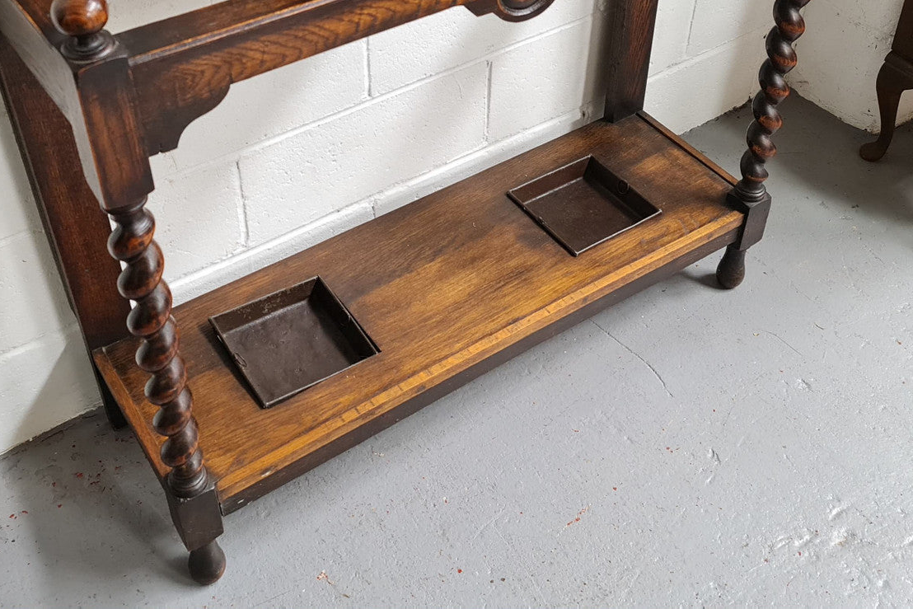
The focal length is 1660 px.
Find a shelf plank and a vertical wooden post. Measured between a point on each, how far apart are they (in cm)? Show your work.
Shelf plank: at (434, 300), depth ≈ 227.7 cm
Vertical wooden post: at (140, 263), depth ≈ 178.9 cm
Difference across the image ≈ 34.0 cm
Depth difference = 227.7 - 178.9 = 48.8 cm
Total distance = √(difference across the image² + depth difference²) = √(34.0² + 48.8²) = 59.5 cm
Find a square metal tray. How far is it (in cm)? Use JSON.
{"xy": [292, 339], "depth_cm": 228.2}
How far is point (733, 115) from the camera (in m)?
2.879
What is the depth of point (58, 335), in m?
2.229
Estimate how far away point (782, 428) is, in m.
2.276
